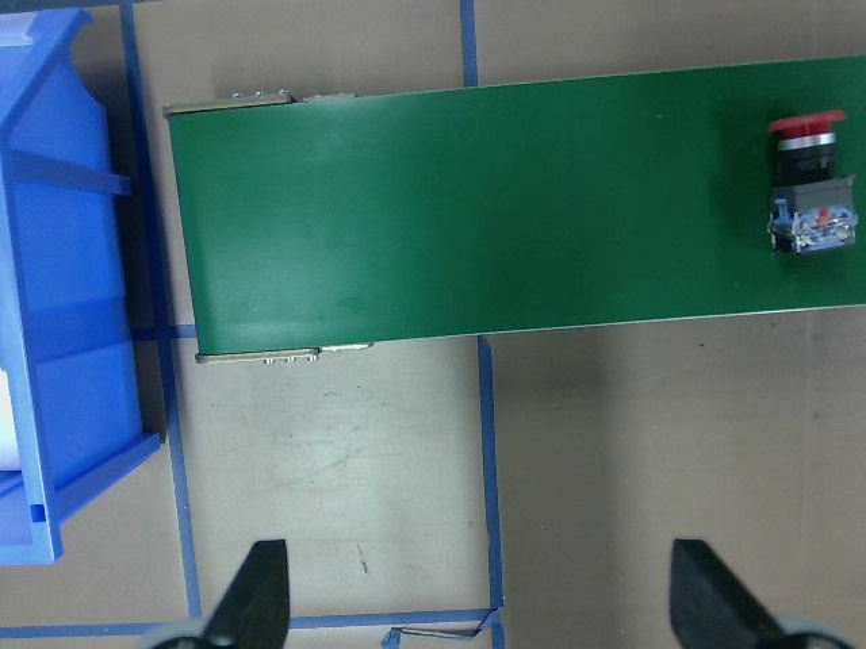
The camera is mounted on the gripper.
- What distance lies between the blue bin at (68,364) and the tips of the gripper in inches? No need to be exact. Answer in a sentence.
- From the end effector fingertips to the blue bin at (68,364) it is 13 inches.
